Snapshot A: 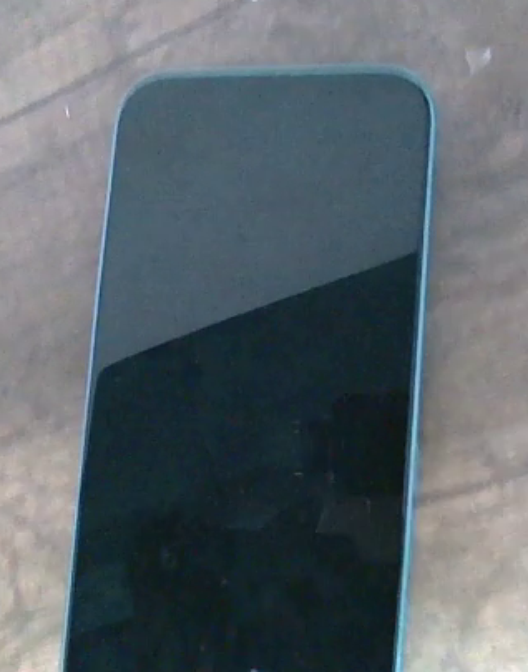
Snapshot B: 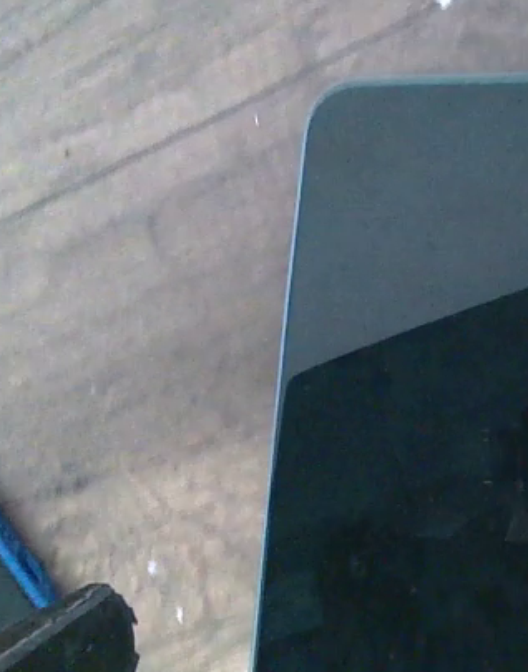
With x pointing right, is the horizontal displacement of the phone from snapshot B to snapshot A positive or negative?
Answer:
negative
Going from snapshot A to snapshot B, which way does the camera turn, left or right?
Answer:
left
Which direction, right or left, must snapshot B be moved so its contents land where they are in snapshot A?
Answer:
left
